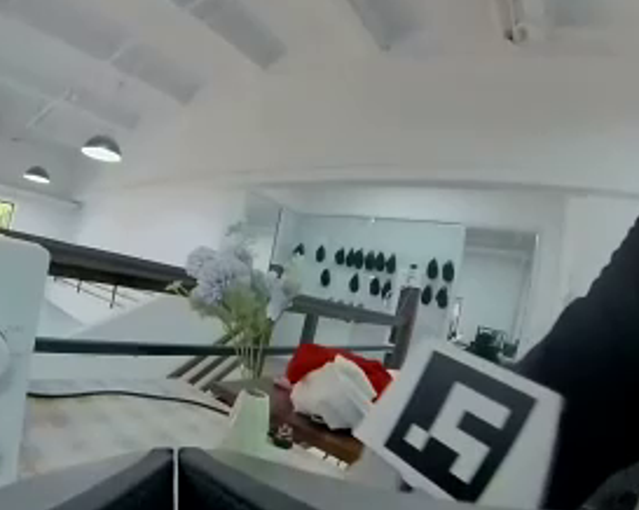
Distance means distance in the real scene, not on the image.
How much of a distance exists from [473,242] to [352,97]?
8.355ft

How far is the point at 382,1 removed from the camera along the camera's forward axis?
2.961m

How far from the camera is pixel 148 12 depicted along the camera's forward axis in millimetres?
3001

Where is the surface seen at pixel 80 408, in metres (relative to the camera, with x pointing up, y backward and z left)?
(-0.250, -0.440, 0.362)

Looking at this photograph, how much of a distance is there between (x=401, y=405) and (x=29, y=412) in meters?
0.502

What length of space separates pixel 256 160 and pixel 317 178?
821mm

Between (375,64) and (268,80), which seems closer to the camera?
(375,64)

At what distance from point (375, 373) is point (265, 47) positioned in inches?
152.87

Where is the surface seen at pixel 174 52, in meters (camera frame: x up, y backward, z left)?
(2.434, -3.644, 1.511)

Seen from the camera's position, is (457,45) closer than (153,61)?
Yes

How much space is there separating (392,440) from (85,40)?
471.3 cm

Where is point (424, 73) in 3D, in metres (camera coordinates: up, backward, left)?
(1.640, -3.305, -1.045)

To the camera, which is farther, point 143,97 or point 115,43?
point 143,97

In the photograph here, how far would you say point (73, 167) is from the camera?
5.143 metres

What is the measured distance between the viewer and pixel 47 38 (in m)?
2.901

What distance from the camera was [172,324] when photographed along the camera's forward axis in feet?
6.909

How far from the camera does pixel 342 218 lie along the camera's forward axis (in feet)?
17.666

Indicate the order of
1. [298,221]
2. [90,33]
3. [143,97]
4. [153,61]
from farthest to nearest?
[298,221]
[143,97]
[153,61]
[90,33]

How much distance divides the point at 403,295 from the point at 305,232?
9.158 feet

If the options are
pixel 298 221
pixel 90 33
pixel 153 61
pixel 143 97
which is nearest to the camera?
pixel 90 33

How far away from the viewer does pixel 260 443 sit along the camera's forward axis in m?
0.439

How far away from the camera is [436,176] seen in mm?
3129

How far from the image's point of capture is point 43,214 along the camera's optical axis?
16.098 feet
